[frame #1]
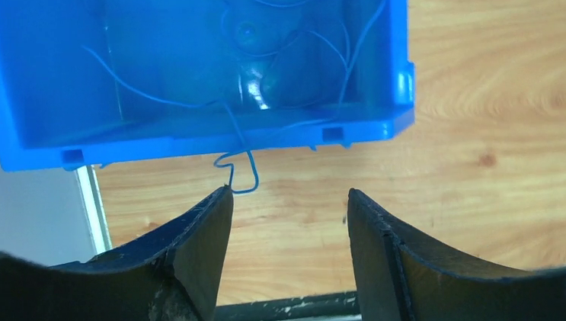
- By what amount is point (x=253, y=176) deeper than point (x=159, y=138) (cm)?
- Along the optical axis, point (x=253, y=176) is offset behind point (x=159, y=138) by 12.1 centimetres.
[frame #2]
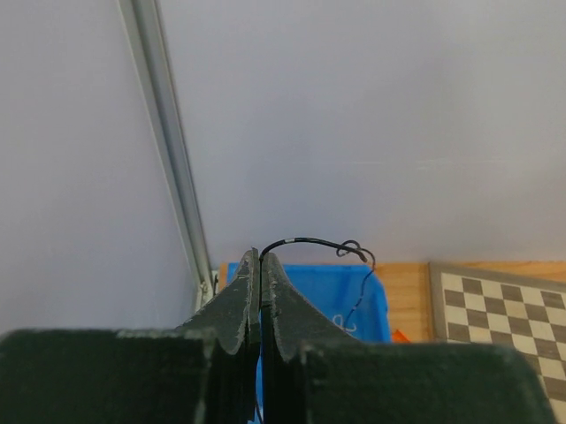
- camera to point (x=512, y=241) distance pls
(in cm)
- The depth of point (x=512, y=241) is 66.7 centimetres.
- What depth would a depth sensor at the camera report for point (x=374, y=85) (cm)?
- The distance between the camera and point (x=374, y=85) comes out to 44.5 centimetres.
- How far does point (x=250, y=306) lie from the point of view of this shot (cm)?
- Measured from the camera, point (x=250, y=306) is 9.1 centimetres away.
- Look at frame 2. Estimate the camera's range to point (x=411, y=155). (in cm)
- Relative to the camera, point (x=411, y=155) sits at a depth of 52.3 centimetres.
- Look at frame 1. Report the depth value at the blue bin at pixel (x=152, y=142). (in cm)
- Looking through the camera, the blue bin at pixel (x=152, y=142) is about 16.9 centimetres away.
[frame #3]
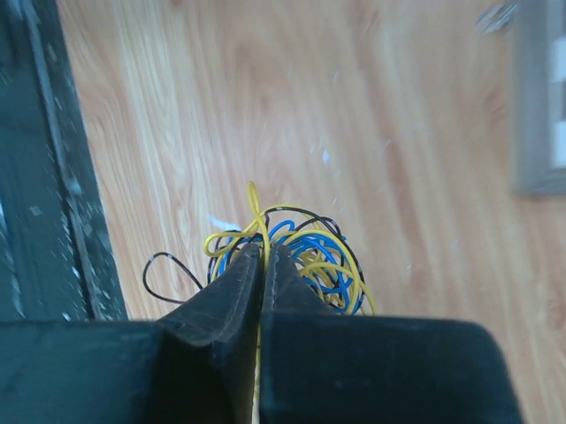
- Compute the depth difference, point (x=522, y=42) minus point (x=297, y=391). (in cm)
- The distance from the camera to point (x=522, y=42) exceeds that to point (x=297, y=391) by 25.4 centimetres.
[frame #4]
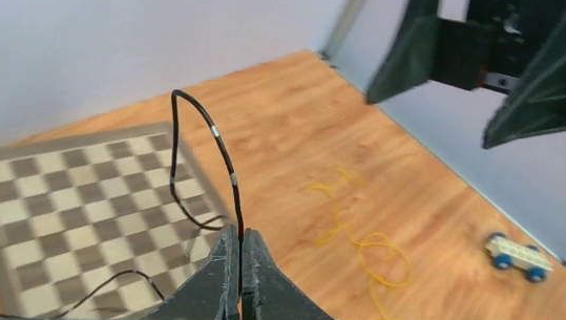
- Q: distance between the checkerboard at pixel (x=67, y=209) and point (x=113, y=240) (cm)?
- The checkerboard at pixel (x=67, y=209) and point (x=113, y=240) are 6.7 centimetres apart.
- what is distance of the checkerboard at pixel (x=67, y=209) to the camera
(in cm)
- The checkerboard at pixel (x=67, y=209) lies at roughly 51.4 centimetres from the camera.
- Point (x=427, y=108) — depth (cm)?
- Looking through the camera, point (x=427, y=108) is about 100.4 centimetres away.
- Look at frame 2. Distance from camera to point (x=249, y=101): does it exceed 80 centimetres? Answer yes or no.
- No.
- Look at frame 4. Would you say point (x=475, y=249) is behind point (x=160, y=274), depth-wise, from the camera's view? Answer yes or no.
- Yes.
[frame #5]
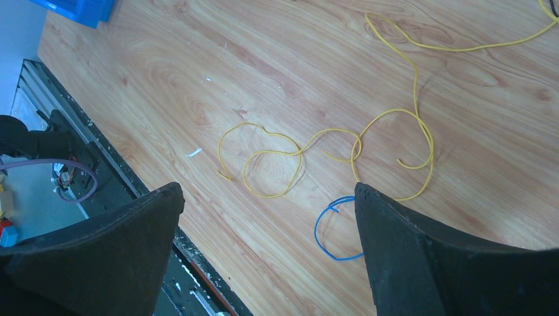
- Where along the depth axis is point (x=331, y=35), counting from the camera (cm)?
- The z-distance from the camera to point (x=331, y=35) is 30.3 centimetres.
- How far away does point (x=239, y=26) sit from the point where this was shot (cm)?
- From the viewpoint of this photo, point (x=239, y=26) is 36.3 centimetres away.
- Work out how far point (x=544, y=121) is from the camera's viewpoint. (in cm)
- Measured from the camera, point (x=544, y=121) is 21.8 centimetres away.
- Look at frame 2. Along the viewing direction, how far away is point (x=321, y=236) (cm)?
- The distance between the camera and point (x=321, y=236) comes out to 64.3 centimetres.
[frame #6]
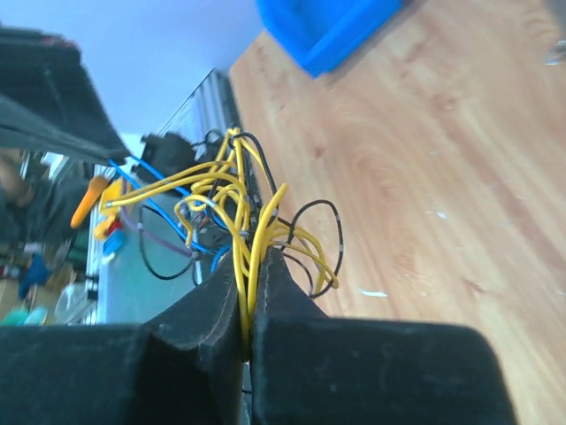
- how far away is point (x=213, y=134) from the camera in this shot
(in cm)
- Point (x=213, y=134) sits 72.9 centimetres from the camera.
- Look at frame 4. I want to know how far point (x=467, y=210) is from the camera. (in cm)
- In camera coordinates, point (x=467, y=210) has a depth of 85.6 centimetres.
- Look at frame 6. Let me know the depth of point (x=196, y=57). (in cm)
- From where the picture was taken, point (x=196, y=57) is about 78.9 centimetres away.
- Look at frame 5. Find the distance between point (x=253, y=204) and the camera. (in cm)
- From the lens, point (x=253, y=204) is about 35.8 centimetres away.
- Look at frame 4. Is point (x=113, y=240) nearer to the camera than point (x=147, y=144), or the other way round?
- Checking point (x=147, y=144) against point (x=113, y=240), the one with less depth is point (x=113, y=240).
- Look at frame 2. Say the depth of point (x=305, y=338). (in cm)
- The camera is separated from point (x=305, y=338) by 7.3 centimetres.
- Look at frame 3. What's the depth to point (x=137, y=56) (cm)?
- The depth of point (x=137, y=56) is 34.5 centimetres.
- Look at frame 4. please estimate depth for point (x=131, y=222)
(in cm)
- The estimated depth of point (x=131, y=222) from the camera is 53.6 centimetres.
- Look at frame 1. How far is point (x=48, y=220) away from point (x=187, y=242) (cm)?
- The distance separating point (x=48, y=220) and point (x=187, y=242) is roughly 24.9 centimetres.
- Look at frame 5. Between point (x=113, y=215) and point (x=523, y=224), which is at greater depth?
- Between point (x=113, y=215) and point (x=523, y=224), the greater distance from the camera belongs to point (x=523, y=224).
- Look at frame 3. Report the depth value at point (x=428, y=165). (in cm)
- Relative to the camera, point (x=428, y=165) sits at a depth of 31.6 centimetres.
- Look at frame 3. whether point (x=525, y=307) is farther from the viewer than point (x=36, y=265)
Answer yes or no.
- No.
